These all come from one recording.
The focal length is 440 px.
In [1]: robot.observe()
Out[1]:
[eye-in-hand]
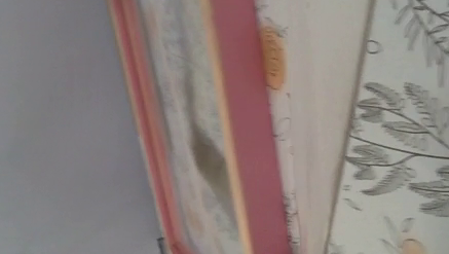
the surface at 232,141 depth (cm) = 19.9
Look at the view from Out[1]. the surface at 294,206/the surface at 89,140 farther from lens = surface at 89,140
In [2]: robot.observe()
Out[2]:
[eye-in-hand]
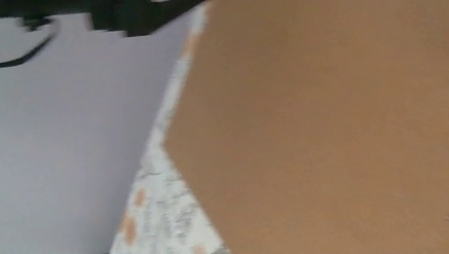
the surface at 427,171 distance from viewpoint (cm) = 17.9
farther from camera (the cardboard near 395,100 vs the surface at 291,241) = surface at 291,241
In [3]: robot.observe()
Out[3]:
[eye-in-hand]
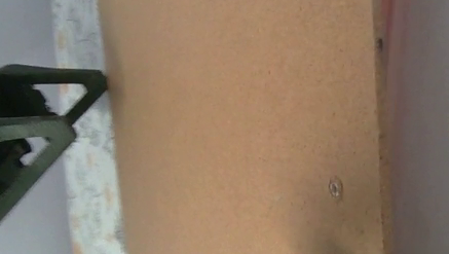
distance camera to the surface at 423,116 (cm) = 11.3
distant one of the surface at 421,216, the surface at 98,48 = surface at 98,48
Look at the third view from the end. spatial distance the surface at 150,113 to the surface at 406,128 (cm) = 42.5
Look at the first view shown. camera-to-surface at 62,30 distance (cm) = 81.6
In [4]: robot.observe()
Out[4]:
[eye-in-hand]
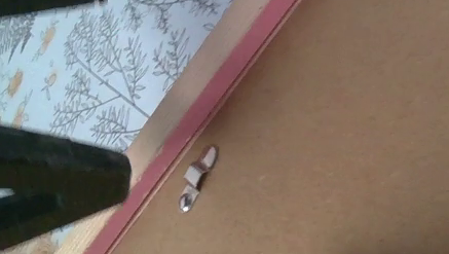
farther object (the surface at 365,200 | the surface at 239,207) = surface at 239,207
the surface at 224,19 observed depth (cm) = 14.7
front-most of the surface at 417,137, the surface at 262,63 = surface at 417,137
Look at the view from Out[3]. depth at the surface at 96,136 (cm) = 41.4
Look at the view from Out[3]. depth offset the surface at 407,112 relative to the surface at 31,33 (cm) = -44.4
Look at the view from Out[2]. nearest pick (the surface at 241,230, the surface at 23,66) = surface at 241,230
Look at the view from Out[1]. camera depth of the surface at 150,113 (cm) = 51.8
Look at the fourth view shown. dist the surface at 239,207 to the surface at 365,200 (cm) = 4.1
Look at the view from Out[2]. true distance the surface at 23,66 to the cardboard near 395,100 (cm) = 37.6
